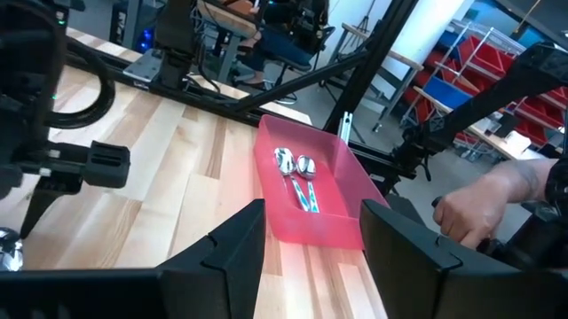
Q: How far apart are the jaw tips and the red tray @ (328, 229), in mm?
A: Roughly 291 millimeters.
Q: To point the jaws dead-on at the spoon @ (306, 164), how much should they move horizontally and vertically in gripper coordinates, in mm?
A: 26 millimeters right, 137 millimeters down.
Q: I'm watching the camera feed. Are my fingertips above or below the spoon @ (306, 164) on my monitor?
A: Below.
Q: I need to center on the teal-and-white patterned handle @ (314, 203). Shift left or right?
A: Right.
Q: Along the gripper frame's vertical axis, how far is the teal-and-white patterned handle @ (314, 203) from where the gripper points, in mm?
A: 167 millimeters down.
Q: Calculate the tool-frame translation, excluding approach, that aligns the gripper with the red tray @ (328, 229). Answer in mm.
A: 45 millimeters right, 162 millimeters down.
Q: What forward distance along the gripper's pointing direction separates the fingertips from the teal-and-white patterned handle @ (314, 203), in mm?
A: Roughly 322 millimeters.
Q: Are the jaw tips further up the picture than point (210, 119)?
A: No.
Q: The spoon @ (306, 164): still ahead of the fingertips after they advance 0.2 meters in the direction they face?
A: Yes.
